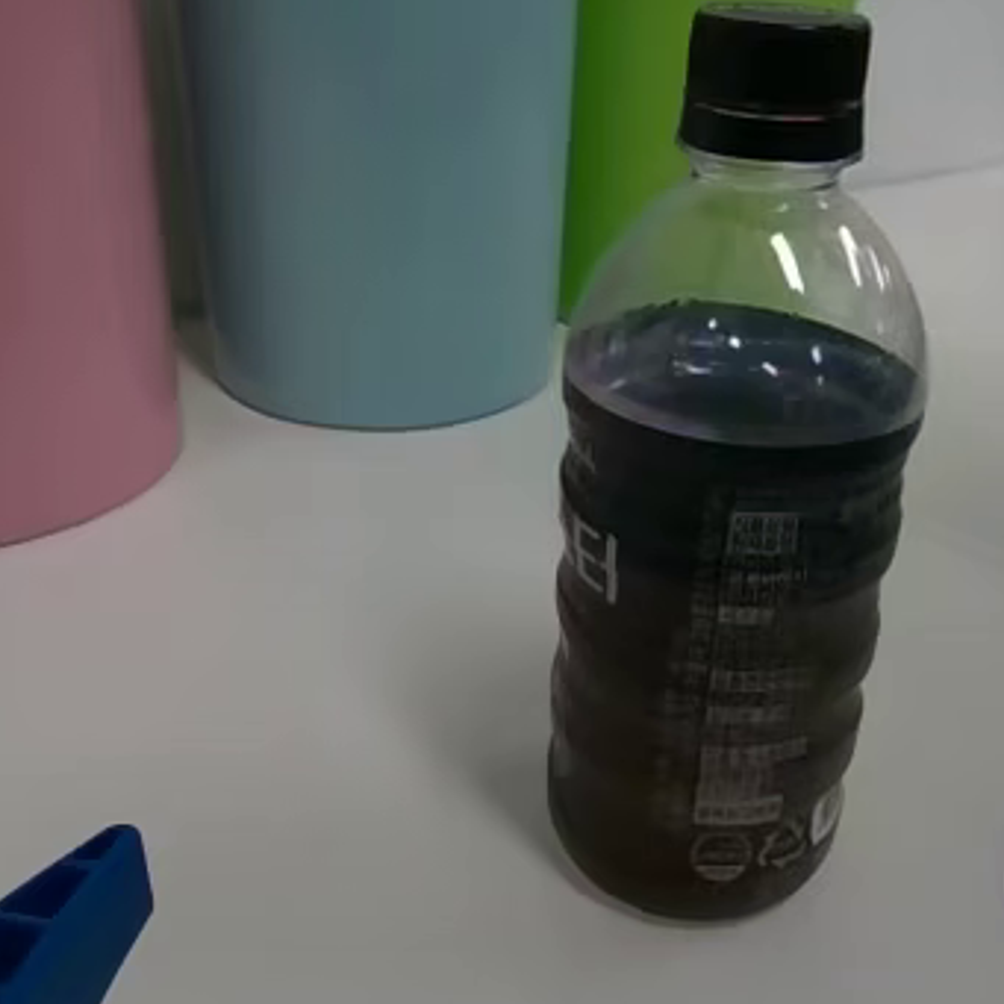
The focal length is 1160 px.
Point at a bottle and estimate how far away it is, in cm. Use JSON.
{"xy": [743, 410], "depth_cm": 19.6}
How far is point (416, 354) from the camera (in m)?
0.451
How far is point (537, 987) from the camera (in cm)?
23.6
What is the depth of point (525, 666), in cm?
33.1
